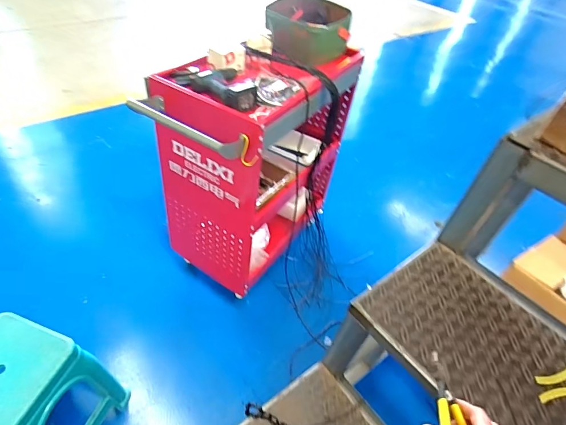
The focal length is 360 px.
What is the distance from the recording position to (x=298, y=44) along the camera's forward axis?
1.244m

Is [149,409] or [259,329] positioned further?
[259,329]

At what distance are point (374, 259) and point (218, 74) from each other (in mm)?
1215

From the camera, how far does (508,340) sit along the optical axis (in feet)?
2.333

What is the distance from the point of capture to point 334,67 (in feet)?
4.390

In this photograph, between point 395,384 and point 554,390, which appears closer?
point 554,390

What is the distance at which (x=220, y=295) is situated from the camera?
5.239 feet

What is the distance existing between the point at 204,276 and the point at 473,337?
116.8cm

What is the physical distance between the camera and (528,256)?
61.16 inches

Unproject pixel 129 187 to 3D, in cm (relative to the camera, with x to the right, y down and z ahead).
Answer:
(-109.9, -17.9, 245.2)

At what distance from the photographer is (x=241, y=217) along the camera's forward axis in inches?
46.12

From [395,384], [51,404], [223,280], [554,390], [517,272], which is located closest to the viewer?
[554,390]

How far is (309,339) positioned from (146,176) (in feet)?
5.410

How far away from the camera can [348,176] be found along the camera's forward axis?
235.4 centimetres

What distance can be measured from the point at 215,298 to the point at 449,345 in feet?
3.608

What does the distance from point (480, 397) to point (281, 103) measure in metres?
0.797

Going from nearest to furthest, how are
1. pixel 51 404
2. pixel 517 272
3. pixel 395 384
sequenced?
pixel 51 404
pixel 395 384
pixel 517 272

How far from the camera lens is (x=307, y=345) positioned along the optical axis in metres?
1.461

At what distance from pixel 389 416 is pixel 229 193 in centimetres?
90.7

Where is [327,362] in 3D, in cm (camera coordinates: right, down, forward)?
(10.8, 36.8, 89.0)

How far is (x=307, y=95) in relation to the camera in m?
1.081

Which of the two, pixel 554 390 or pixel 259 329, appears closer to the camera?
pixel 554 390

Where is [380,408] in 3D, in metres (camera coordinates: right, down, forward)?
(0.321, 0.654, 1.228)
